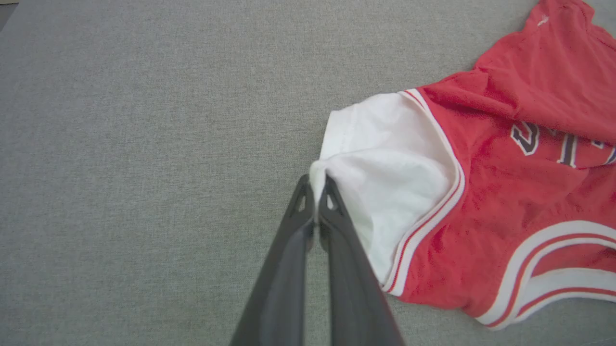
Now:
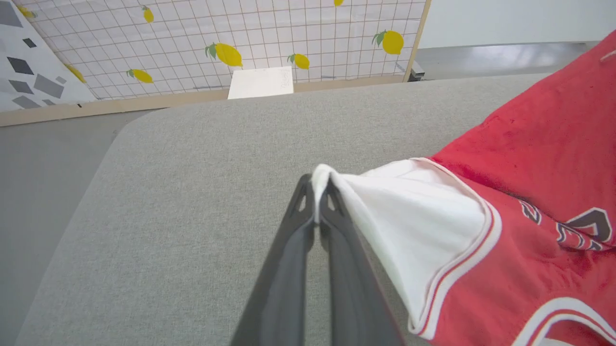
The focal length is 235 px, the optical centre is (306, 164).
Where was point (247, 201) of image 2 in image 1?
[177, 48]
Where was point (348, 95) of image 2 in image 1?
out of view
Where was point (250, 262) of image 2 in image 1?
[176, 116]
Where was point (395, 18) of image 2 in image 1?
out of view
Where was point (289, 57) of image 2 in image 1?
out of view
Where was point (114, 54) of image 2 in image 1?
out of view
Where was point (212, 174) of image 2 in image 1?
[136, 17]
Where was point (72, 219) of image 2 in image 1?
out of view
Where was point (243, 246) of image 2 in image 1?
[168, 98]
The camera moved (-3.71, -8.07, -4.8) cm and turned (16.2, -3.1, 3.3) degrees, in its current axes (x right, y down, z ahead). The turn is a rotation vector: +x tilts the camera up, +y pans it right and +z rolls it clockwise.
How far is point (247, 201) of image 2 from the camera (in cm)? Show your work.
Same point in image 1: (177, 48)
Lens distortion: small
Without the rotation = (177, 48) rotated by (-16.2, 3.1, -3.3) degrees = (199, 130)
Disparity in y = 130 - 201 = -71 px
Pixels from centre = 130 - 164 = -34 px
Depth = (focal length * move down - pixels from centre * move ahead) / disparity = (235 * (-8.07) - (-34) * (-4.8)) / (-71) = (-1896.45 - 163.2) / (-71) = -2059.65 / (-71) = 29.0 cm
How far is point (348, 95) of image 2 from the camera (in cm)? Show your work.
Same point in image 1: out of view, so can't triangulate
Estimated depth: about 42.0 cm
